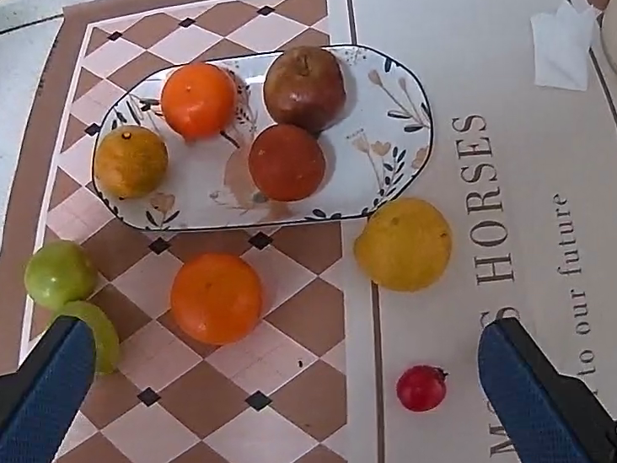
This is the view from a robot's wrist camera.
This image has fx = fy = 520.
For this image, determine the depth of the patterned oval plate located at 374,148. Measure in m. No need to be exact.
0.40
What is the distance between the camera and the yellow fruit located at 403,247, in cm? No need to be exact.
31
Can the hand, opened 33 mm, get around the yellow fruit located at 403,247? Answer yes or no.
no
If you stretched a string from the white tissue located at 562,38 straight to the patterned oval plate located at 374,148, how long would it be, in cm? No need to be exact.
20
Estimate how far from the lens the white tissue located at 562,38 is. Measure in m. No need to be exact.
0.41
